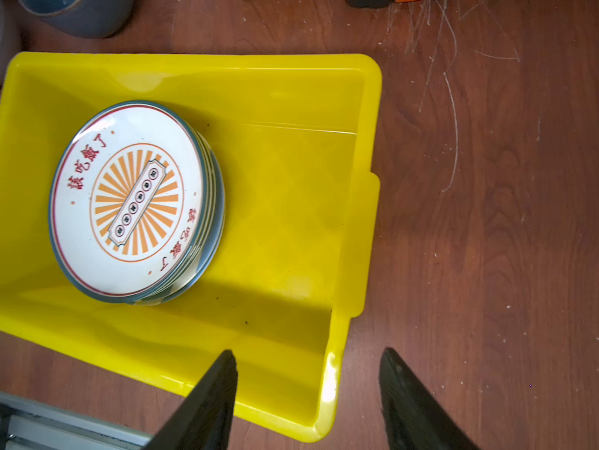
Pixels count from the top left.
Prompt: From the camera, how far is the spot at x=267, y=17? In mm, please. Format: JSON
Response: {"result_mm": 306}

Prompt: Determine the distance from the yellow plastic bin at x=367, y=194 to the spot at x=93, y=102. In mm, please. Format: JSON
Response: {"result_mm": 337}

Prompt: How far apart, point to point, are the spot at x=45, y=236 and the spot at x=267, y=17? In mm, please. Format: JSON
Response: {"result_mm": 356}

